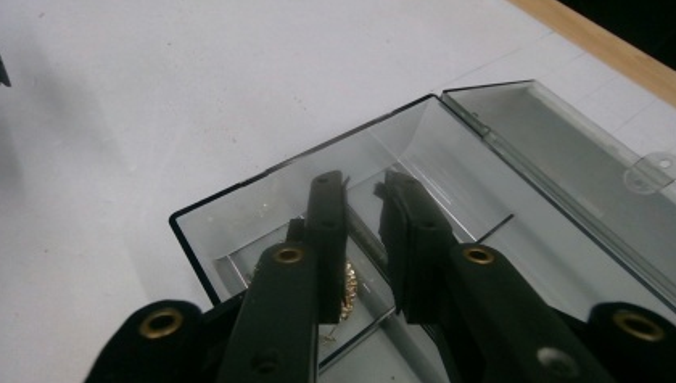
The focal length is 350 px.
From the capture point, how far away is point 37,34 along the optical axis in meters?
0.210

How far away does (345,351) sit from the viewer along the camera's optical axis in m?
0.135

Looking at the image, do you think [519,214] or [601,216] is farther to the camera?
[601,216]

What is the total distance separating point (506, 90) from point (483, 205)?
119 mm

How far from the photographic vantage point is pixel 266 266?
0.225ft

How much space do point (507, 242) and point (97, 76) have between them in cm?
23.7

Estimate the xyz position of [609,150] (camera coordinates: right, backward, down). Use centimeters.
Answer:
(17.1, -22.0, -2.6)

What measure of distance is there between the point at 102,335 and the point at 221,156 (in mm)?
92

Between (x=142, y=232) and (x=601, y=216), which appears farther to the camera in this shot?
(x=601, y=216)

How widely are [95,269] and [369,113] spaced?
158 millimetres

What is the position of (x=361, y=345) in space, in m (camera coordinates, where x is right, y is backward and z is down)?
(0.009, -0.137, 0.060)

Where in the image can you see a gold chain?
(346, 296)

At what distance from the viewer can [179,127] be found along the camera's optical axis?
186mm

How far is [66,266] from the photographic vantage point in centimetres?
14.0

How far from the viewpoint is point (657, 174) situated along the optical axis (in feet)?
0.699

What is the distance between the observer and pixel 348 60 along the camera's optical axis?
9.27 inches

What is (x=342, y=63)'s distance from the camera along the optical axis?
233 mm
